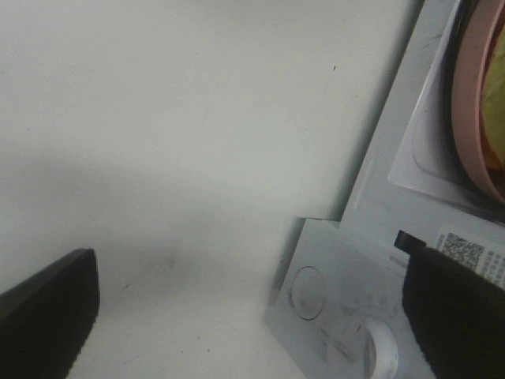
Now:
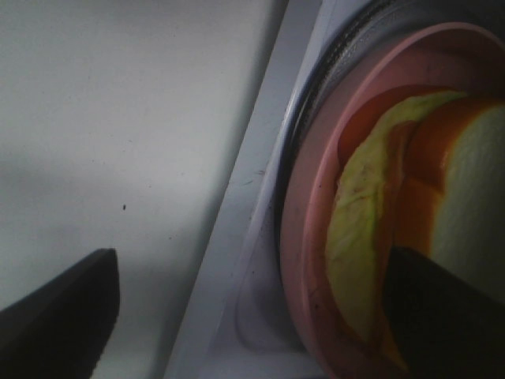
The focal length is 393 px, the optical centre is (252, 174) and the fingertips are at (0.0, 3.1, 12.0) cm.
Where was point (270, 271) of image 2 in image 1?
[437, 113]
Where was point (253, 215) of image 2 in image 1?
[432, 63]
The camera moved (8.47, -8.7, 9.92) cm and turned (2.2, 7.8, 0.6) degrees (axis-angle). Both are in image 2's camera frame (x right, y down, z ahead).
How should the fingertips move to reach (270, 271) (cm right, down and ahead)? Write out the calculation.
Same point in image 1: (437, 113)
Lens distortion: small
Corrected for the turn = (437, 113) rotated by (-2.2, -7.8, -0.6) degrees = (374, 130)
Shift in y = 130 - 271 = -141 px
Pixels from centre = 130 - 174 = -44 px
Depth = (focal length · move down - pixels from centre · move ahead) / shift = (393 · (-8.7) - (-44) · 9.92) / (-141) = (-3419.1 - (-436.48)) / (-141) = -2982.62 / (-141) = 21.2 cm
Right of the camera = (x - centre x) · depth / focal length = (270 - 252) · 21.2 / 393 = 1.0 cm
Down from the camera = (y - centre y) · depth / focal length = (271 - 174) · 21.2 / 393 = 5.2 cm
From the fingertips = (right, down, depth) - fingertips = (1.0, 5.2, 21.2) - (0.0, 3.1, 12.0) = (1.0, 2.1, 9.2) cm
Between the fingers? no
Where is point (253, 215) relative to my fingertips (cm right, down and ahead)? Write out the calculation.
Same point in image 1: (432, 63)
Lens distortion: small
Corrected for the turn = (432, 63) rotated by (-2.2, -7.8, -0.6) degrees = (368, 83)
Shift in y = 83 - 215 = -132 px
Pixels from centre = 83 - 174 = -91 px
Depth = (focal length · move down - pixels from centre · move ahead) / shift = (393 · (-8.7) - (-91) · 9.92) / (-132) = (-3419.1 - (-902.72)) / (-132) = -2516.38 / (-132) = 19.1 cm
Right of the camera = (x - centre x) · depth / focal length = (253 - 252) · 19.1 / 393 = 0.0 cm
Down from the camera = (y - centre y) · depth / focal length = (215 - 174) · 19.1 / 393 = 2.0 cm
From the fingertips = (right, down, depth) - fingertips = (0.0, 2.0, 19.1) - (0.0, 3.1, 12.0) = (0.0, -1.1, 7.1) cm
Between the fingers? no
